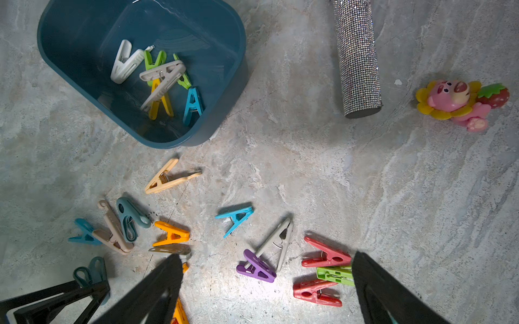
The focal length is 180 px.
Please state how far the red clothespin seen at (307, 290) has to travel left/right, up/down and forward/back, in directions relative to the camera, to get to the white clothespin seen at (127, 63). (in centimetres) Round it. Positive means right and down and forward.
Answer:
-24, -27, 4
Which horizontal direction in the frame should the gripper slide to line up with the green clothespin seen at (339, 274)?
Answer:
right
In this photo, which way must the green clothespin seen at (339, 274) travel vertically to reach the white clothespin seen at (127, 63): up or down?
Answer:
up
